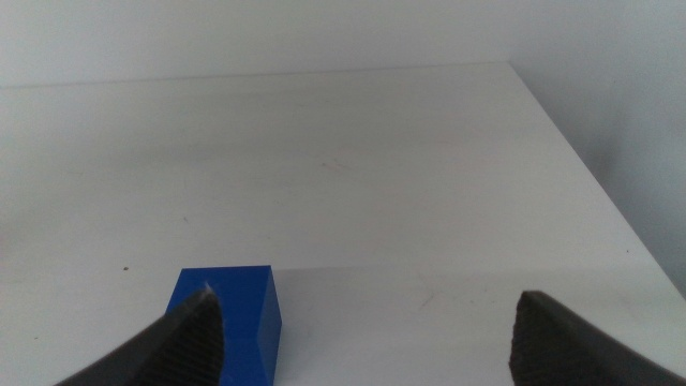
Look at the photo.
how far till the fingertips are even with the blue cube at (232, 321) Answer: around 4.4 inches
